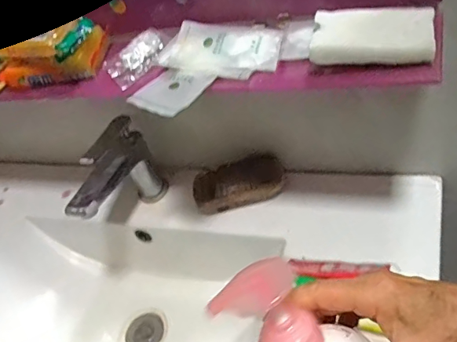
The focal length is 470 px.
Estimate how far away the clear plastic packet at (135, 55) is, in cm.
50.9
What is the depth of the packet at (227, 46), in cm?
46.6
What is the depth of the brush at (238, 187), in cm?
64.0
